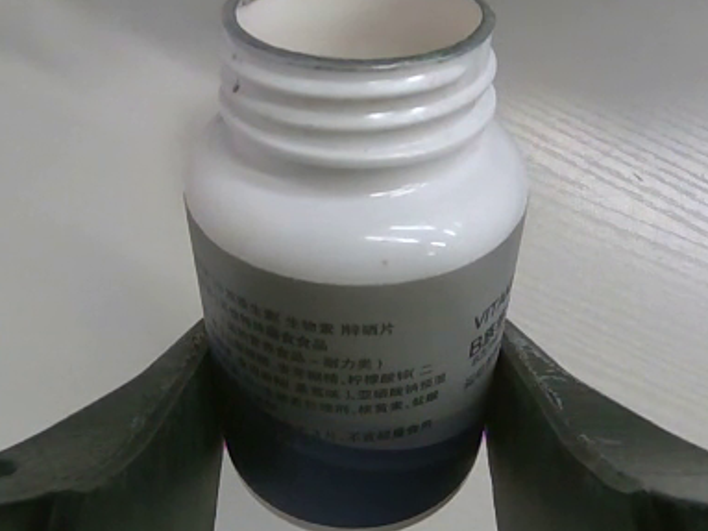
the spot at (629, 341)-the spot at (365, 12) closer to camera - The spot at (365, 12)
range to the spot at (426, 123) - 3.4 inches
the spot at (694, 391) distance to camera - 12.1 inches
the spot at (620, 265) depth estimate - 12.3 inches
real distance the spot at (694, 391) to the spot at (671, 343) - 0.9 inches
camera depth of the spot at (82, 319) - 13.2 inches
